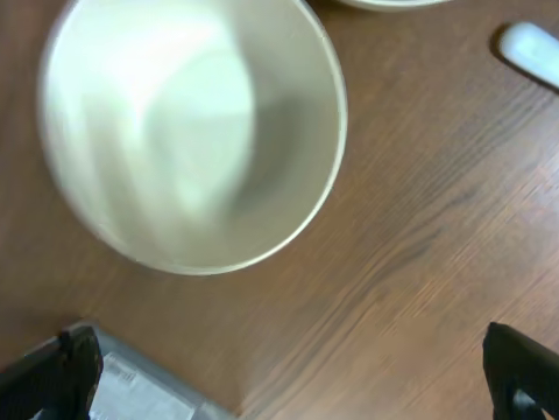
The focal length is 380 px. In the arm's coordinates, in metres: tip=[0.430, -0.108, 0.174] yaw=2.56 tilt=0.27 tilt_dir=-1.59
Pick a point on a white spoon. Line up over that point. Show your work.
White spoon: at (532, 50)
Where the gripper would land: (320, 208)
Offset right in the picture ≈ 0.124 m
Offset up in the picture ≈ 0.102 m
Picture right, in the arm's axes = (cos(yaw), sin(yaw)) = (cos(2.56), sin(2.56)) = (-0.836, 0.549)
Picture up, in the arm's axes = (-sin(yaw), cos(yaw)) = (-0.549, -0.836)
Move = offset right × picture right + offset up × picture up = 0.124 × (-0.836, 0.549) + 0.102 × (-0.549, -0.836) = (-0.160, -0.017) m
New position = tip + move = (0.430, -0.108) + (-0.160, -0.017) = (0.270, -0.125) m
Distance to move = √((-0.160)² + (-0.017)²) = 0.161 m
Lined up already (within 0.02 m)? 0.161 ≥ 0.02, so no
